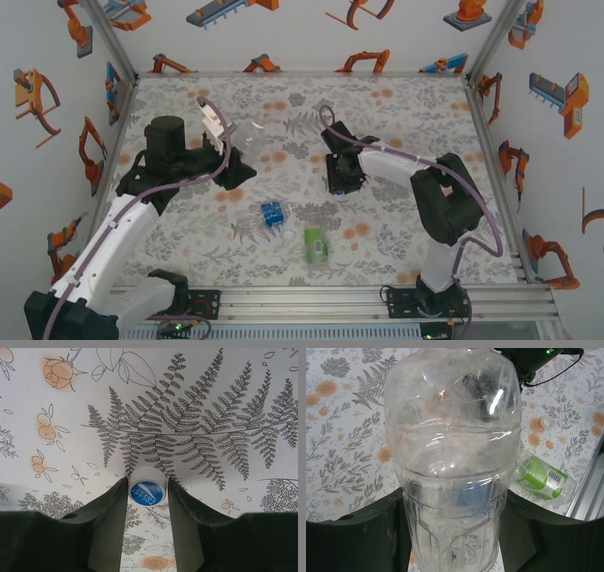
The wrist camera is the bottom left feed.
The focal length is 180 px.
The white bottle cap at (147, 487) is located 1.4 centimeters from the end effector's fingertips.
